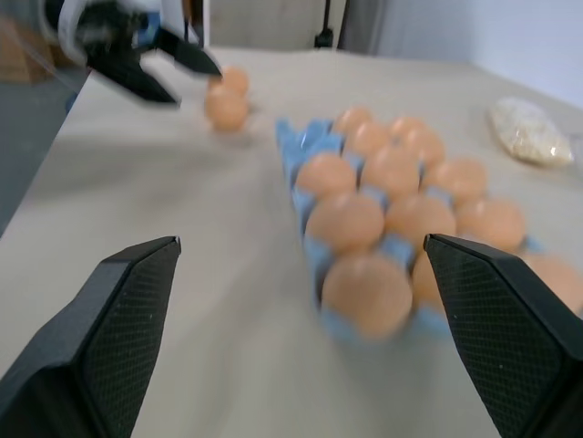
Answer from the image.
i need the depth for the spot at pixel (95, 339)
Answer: Roughly 58 millimeters from the viewpoint.
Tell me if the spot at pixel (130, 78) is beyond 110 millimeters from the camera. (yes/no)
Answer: yes
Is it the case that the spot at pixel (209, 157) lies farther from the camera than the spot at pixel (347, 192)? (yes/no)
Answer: yes
